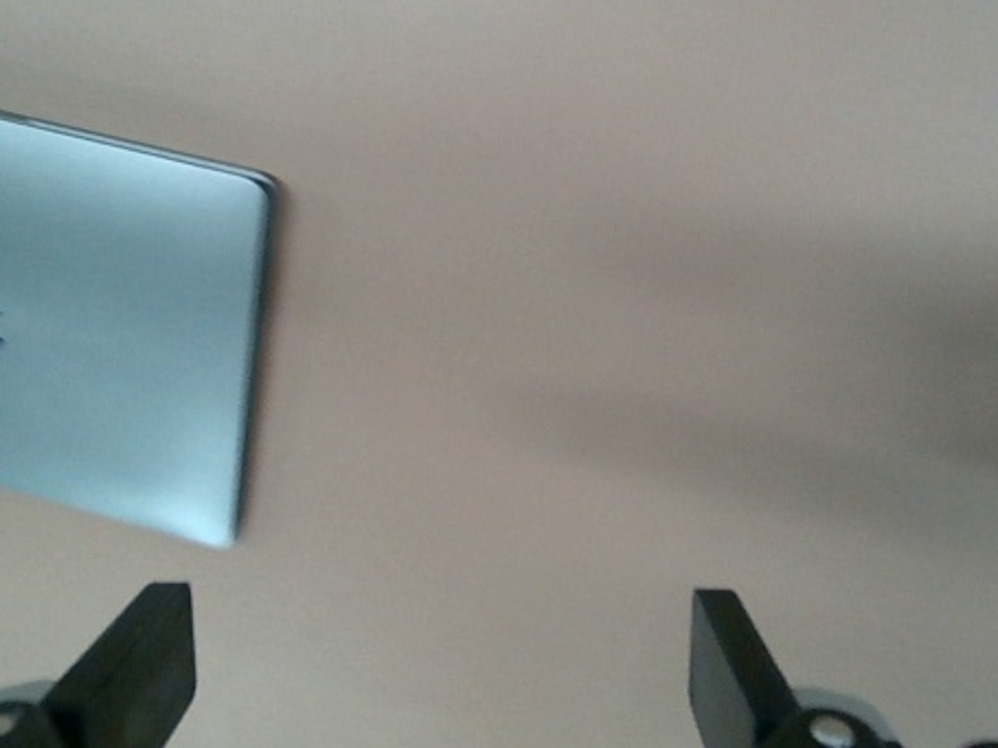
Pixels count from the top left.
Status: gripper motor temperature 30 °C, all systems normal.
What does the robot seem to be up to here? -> It seems to be holding its open, empty gripper above a surface, though the exact task isn't clear.
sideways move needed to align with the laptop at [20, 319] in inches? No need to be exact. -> Left 9 inches.
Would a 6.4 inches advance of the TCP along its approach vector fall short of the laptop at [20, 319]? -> Yes.
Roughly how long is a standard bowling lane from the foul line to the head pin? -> It is about 18 meters, or 60 feet, long.
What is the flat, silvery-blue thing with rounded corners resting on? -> On a plain beige surface
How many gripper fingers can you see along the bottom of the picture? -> Two
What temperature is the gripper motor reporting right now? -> The gripper motor is reporting 30 °C.
